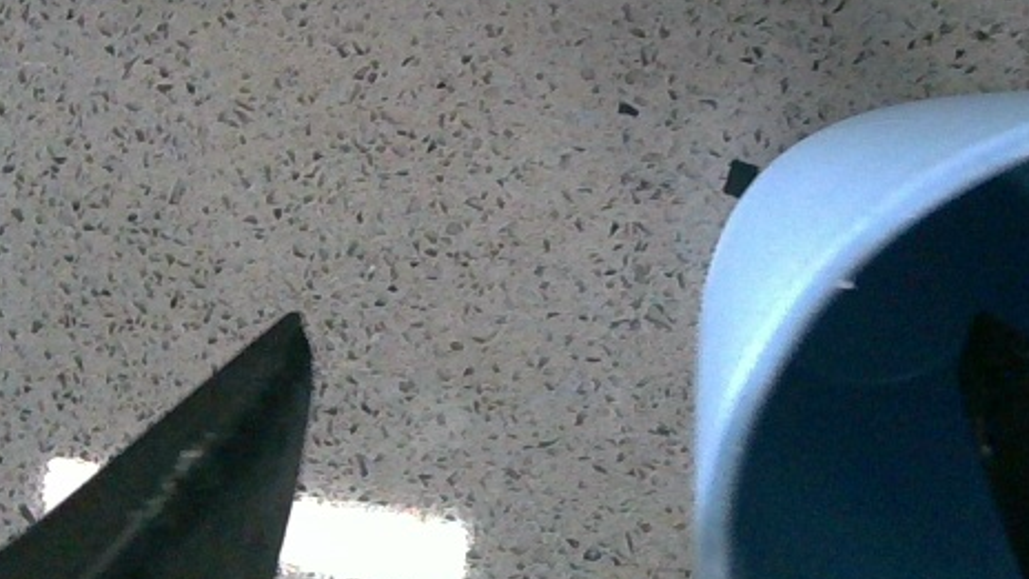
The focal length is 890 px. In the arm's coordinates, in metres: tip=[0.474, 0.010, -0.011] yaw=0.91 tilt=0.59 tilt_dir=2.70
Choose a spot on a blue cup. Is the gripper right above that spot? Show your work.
Blue cup: pixel (766, 349)
Spot straight below the gripper: (634, 288)
Offset right in the picture ≈ 0.012 m
Offset up in the picture ≈ 0.006 m (measured parallel to the ground, though from here the point appears below the landing spot)
Picture right, in the arm's axes = (cos(yaw), sin(yaw)) = (cos(0.91), sin(0.91)) = (0.614, 0.790)
Picture up, in the arm's axes = (-sin(yaw), cos(yaw)) = (-0.790, 0.614)
Move = offset right * picture right + offset up * picture up = 0.012 * (0.614, 0.790) + 0.006 * (-0.790, 0.614) = (0.003, 0.013) m
Target = tip + move = (0.474, 0.010) + (0.003, 0.013) = (0.477, 0.023) m
Distance to move = sqrt(0.003^2 + 0.013^2) = 0.013 m
Lined up (within 0.02 m)? 0.013 < 0.02, so yes
